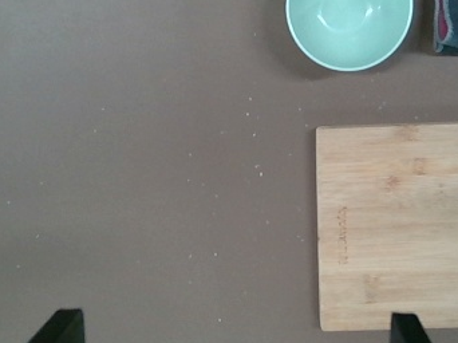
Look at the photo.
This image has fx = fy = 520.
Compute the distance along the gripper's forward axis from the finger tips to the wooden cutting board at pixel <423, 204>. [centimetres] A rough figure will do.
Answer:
40
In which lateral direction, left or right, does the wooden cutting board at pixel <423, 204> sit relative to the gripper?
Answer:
right
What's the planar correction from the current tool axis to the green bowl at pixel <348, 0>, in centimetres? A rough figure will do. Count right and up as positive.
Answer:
(9, 15)
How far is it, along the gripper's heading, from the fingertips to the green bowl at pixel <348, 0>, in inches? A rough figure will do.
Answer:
15
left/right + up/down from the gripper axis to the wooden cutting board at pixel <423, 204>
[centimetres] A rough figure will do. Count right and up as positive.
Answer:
(18, -6)
